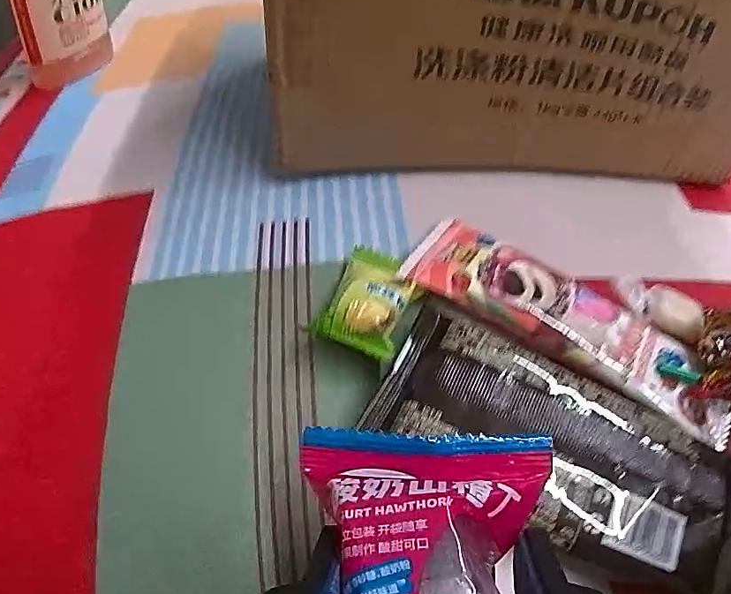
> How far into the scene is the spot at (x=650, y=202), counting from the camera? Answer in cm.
23.5cm
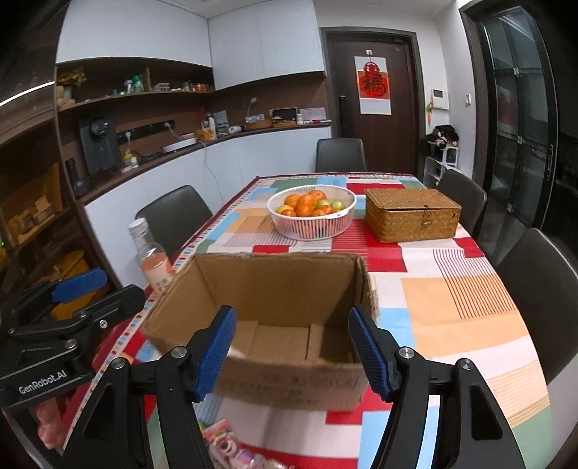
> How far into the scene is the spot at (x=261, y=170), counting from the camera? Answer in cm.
203.2cm
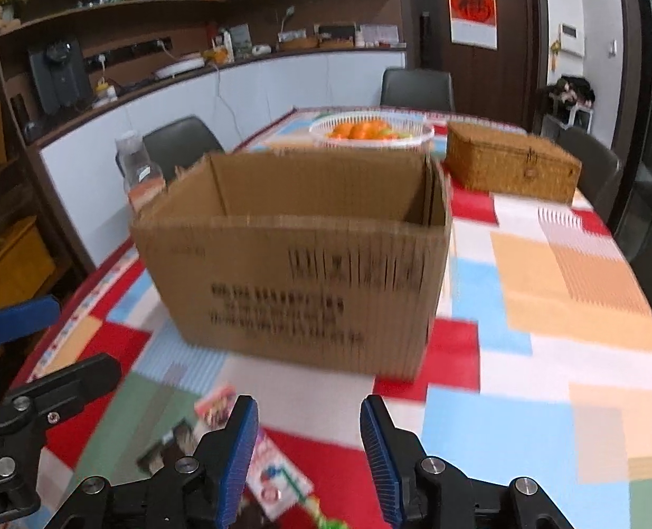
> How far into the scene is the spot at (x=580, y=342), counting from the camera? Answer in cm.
27.4cm
